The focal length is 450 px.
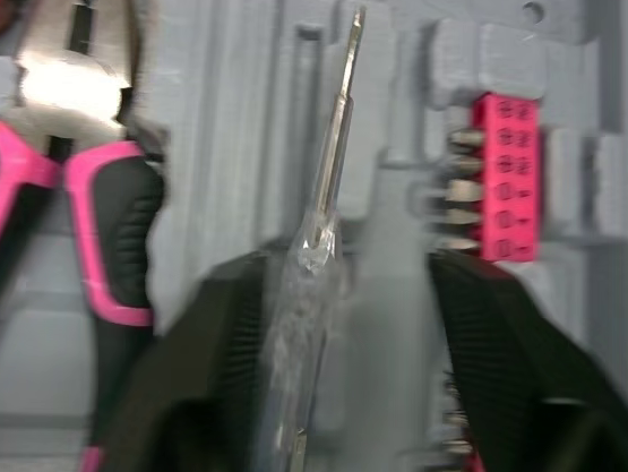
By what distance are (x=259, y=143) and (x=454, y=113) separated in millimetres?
57

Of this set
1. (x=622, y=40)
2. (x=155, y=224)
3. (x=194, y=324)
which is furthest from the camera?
(x=622, y=40)

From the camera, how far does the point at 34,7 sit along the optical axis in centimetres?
11.4

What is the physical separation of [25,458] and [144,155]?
0.082 m

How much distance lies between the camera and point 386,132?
0.394 ft

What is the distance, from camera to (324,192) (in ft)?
0.369

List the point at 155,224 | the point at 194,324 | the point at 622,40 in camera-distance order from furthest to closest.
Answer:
the point at 622,40 > the point at 155,224 > the point at 194,324

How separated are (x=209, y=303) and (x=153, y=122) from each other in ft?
0.209

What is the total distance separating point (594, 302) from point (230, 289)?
0.109 metres

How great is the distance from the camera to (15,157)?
0.105 m

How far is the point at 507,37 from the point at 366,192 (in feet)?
0.201

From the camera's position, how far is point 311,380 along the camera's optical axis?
0.324 feet

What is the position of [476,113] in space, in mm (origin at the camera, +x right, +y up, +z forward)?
(46, 35, 126)

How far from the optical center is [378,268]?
4.81 inches

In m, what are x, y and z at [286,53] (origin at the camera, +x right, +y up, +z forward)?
(-0.007, 0.049, 0.119)

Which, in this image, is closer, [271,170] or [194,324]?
[194,324]

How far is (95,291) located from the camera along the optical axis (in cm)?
10.8

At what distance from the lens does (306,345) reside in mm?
95

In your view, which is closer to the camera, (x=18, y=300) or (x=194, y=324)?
(x=194, y=324)

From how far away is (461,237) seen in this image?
0.409 feet

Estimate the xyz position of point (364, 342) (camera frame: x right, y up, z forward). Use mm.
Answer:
(14, -29, 121)

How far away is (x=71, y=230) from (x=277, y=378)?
2.64 inches

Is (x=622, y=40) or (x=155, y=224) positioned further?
(x=622, y=40)
